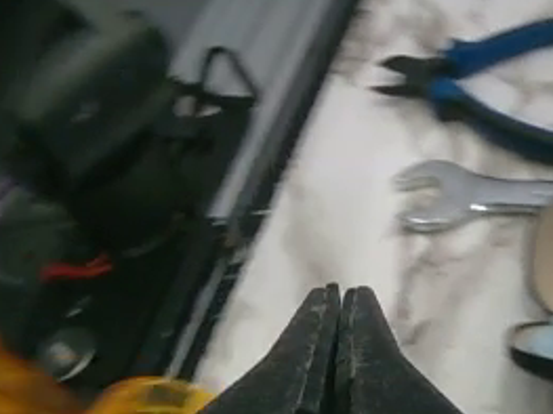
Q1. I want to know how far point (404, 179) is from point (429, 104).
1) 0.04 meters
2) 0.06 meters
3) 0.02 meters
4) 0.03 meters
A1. 2

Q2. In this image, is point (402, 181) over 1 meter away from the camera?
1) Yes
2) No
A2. 2

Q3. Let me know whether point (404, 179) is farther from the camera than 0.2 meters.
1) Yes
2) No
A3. 1

